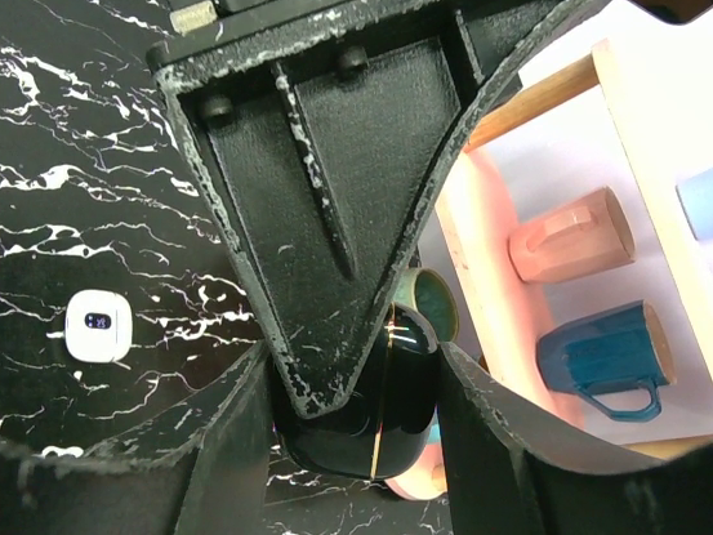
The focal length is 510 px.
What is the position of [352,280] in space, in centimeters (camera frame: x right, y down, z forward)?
(-0.1, 0.3, 11.5)

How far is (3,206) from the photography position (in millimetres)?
364

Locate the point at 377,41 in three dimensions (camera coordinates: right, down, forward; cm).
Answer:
(0.4, -4.5, 10.3)

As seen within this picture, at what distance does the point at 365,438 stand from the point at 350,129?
0.076m

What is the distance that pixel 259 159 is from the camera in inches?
4.34

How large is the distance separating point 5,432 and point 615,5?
789 millimetres

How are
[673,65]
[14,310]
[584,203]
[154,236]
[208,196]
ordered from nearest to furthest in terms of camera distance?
1. [208,196]
2. [14,310]
3. [154,236]
4. [584,203]
5. [673,65]

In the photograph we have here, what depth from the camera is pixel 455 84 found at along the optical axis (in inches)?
4.28

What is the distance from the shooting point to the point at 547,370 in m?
0.502

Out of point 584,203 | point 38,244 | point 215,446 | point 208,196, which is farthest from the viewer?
point 584,203

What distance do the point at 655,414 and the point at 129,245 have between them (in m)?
0.474

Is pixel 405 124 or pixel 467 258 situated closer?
pixel 405 124

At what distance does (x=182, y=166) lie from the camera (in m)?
0.500

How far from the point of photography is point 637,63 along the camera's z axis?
0.625 m

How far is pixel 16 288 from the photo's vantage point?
35.3 cm

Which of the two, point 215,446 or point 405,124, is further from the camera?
point 405,124

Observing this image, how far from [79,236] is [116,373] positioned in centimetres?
11.2

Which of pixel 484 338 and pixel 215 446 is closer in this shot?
pixel 215 446

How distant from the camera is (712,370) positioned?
1.178 feet

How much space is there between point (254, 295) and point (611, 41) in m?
0.439

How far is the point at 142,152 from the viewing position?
470 millimetres

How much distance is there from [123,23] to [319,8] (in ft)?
1.642

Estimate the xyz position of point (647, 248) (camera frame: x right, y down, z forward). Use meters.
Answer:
(0.337, -0.022, 0.576)
